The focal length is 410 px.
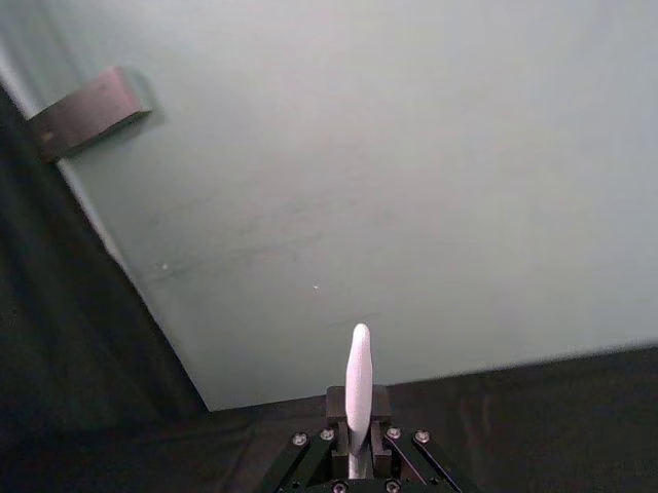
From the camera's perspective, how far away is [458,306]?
2.530 ft

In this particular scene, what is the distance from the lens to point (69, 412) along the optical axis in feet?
2.773

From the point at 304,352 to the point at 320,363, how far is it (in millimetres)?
41

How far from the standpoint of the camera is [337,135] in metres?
0.711

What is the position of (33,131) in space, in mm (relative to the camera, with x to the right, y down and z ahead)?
(-603, -236, 819)

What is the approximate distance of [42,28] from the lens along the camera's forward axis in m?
0.770

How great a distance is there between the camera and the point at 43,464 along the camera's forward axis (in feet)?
2.126

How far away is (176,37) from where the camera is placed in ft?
2.349

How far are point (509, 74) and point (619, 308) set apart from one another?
0.447 meters

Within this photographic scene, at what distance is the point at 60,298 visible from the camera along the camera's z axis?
2.780 feet

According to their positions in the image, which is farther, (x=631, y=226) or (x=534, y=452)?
(x=631, y=226)

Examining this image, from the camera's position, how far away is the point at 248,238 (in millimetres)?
828

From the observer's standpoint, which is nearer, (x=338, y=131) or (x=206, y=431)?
(x=206, y=431)

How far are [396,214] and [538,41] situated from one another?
33.9 cm

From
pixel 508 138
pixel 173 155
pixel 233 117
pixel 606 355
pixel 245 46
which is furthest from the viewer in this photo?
pixel 173 155

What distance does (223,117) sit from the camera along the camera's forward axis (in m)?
0.750

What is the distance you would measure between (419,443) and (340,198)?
64.1cm

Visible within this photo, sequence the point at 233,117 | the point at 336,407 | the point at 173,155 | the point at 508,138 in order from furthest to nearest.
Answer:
the point at 173,155 → the point at 233,117 → the point at 508,138 → the point at 336,407

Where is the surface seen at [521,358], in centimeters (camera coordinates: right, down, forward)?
(37.4, 21.7, 77.8)

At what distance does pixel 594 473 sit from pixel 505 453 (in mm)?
66

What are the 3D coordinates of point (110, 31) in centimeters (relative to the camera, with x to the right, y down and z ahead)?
(-40.2, -40.0, 74.1)

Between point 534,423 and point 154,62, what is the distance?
80.9 cm

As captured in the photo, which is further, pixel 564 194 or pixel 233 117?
pixel 233 117
